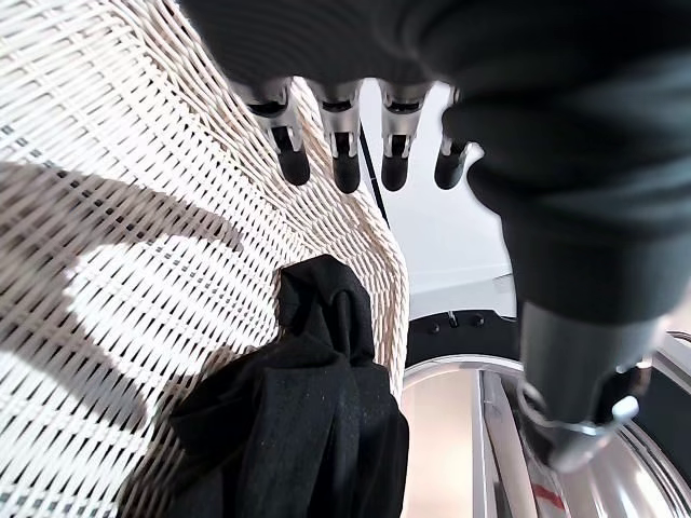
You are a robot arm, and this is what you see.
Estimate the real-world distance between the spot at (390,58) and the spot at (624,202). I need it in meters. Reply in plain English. The distance is about 0.049 m.
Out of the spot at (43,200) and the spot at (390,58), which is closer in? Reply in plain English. The spot at (390,58), it seems.
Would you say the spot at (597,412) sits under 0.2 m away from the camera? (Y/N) Y
